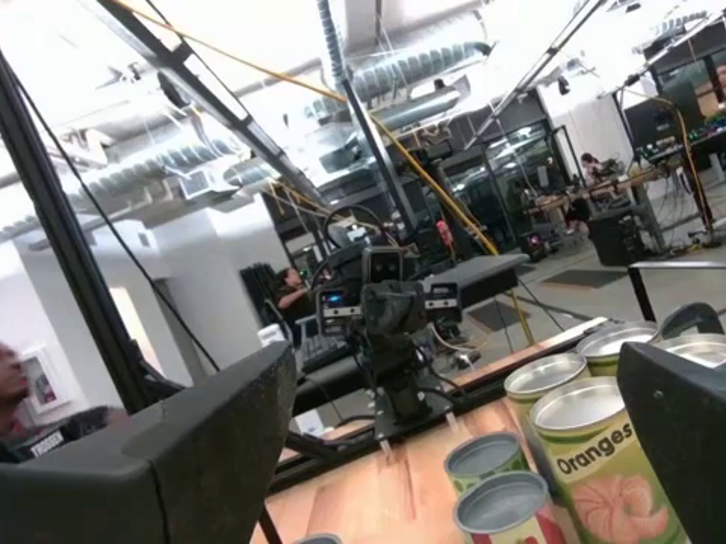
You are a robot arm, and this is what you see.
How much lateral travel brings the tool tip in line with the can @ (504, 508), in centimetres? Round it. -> right: 5cm
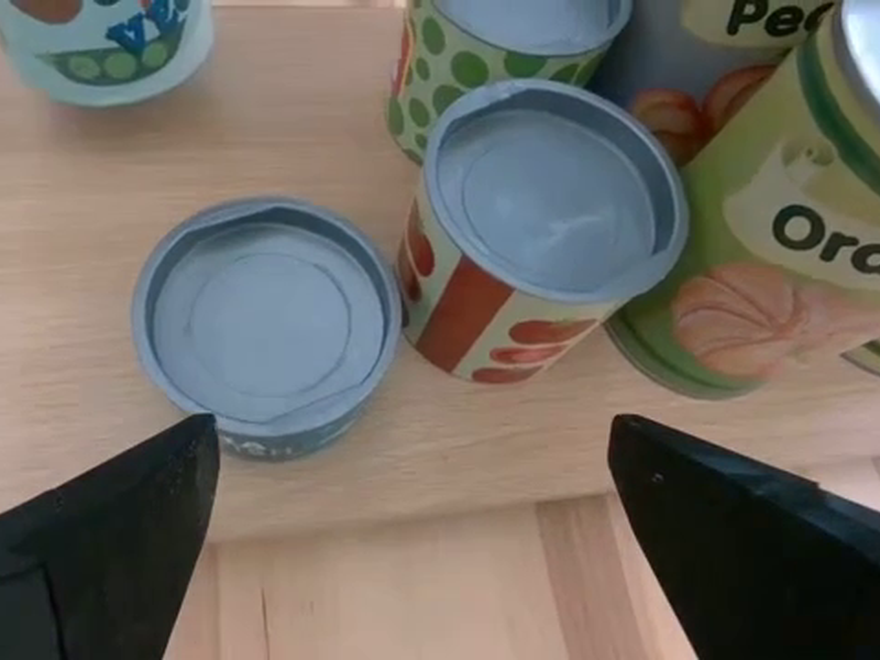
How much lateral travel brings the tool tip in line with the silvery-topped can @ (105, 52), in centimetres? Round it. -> left: 8cm
